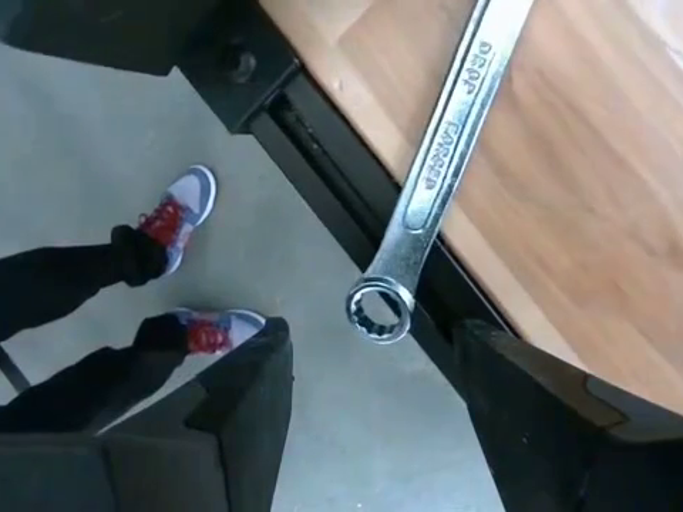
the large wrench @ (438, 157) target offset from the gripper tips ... Right by 11 millimetres, then up by 42 millimetres, then back by 0 millimetres
